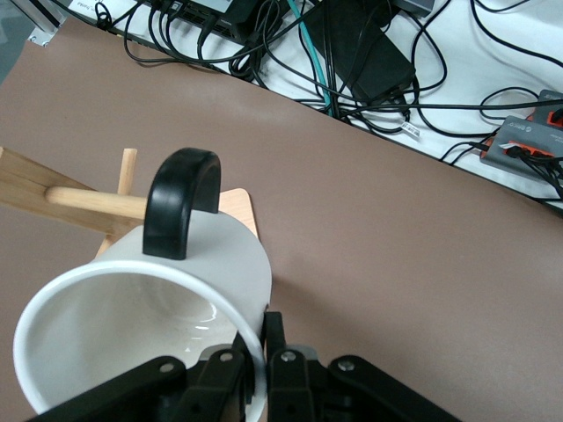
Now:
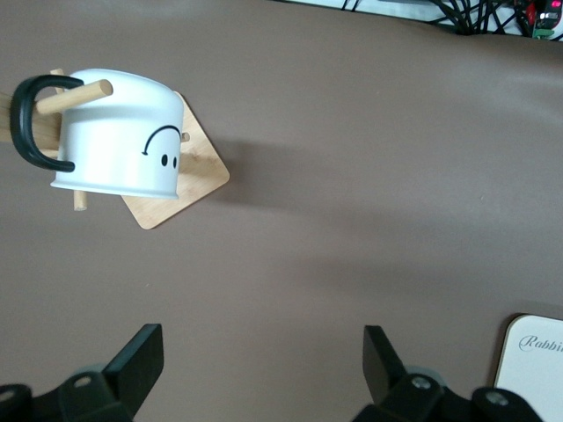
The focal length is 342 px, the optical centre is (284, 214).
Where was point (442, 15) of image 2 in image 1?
[555, 196]
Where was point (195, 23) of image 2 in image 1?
[288, 133]
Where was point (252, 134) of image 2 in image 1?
[308, 257]
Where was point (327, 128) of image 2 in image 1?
[394, 278]
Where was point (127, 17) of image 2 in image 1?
[225, 110]
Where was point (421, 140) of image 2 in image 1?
[505, 327]
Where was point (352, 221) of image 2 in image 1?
hidden
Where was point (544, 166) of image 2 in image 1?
out of view
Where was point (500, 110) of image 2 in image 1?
out of view
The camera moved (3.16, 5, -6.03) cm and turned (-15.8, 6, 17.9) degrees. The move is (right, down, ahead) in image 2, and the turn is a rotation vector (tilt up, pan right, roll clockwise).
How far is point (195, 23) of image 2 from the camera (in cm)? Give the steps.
Match in image 1: (288, 133)
Lens distortion: small
Corrected for the turn = (288, 133) rotated by (15.8, -6, -17.9) degrees = (207, 33)
Parallax in x = 207 - 195 = 12 px
Pixels from centre = 207 - 284 = -77 px
Depth = (focal length * move right - pixels from centre * move ahead) / parallax = (342 * 3.16 - (-77) * (-6.03)) / 12 = (1080.72 - 464.31) / 12 = 616.41 / 12 = 51.4 cm
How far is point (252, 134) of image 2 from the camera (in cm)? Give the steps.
Match in image 1: (308, 257)
Lens distortion: small
Corrected for the turn = (308, 257) rotated by (15.8, -6, -17.9) degrees = (270, 160)
Parallax in y = 160 - 134 = 26 px
Pixels from centre = 160 - 214 = -54 px
Depth = (focal length * move down - pixels from centre * move ahead) / parallax = (342 * 5 - (-54) * (-6.03)) / 26 = (1710 - 325.62) / 26 = 1384.38 / 26 = 53.2 cm
